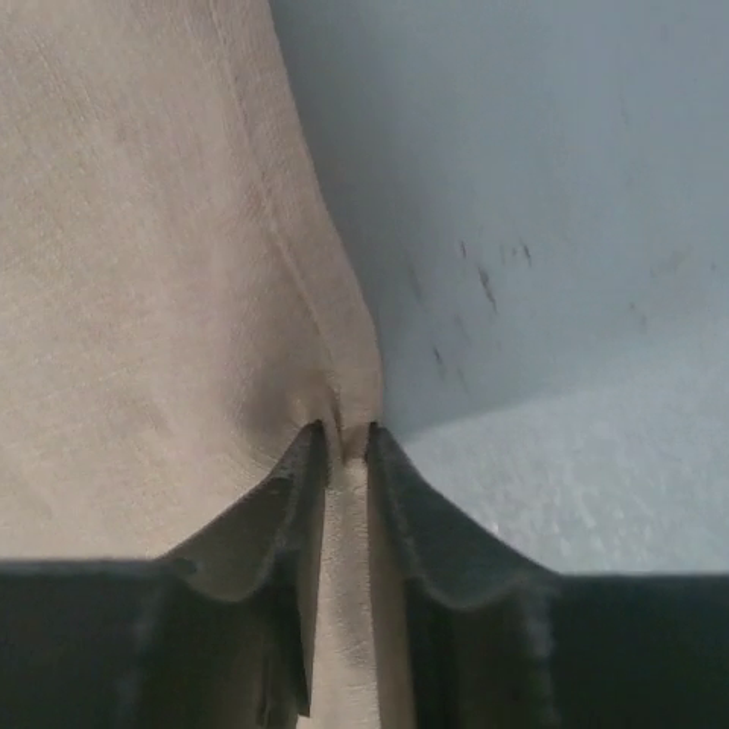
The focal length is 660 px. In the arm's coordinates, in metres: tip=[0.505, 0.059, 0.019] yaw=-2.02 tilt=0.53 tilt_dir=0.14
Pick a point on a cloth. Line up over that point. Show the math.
Cloth: pixel (40, 327)
Where the gripper would land: (347, 434)
Error right in the picture ≈ -0.081 m
Error up in the picture ≈ 0.016 m
Picture right, in the arm's axes = (cos(yaw), sin(yaw)) = (cos(-2.02), sin(-2.02)) = (-0.434, -0.901)
Picture up, in the arm's axes = (-sin(yaw), cos(yaw)) = (0.901, -0.434)
Move = error right * picture right + error up * picture up = -0.081 * (-0.434, -0.901) + 0.016 * (0.901, -0.434) = (0.050, 0.066) m
Target = tip + move = (0.505, 0.059) + (0.050, 0.066) = (0.555, 0.125) m
Length of the move = sqrt(0.050^2 + 0.066^2) = 0.083 m
Lined up before the move (within 0.02 m)? 0.083 >= 0.02, so no
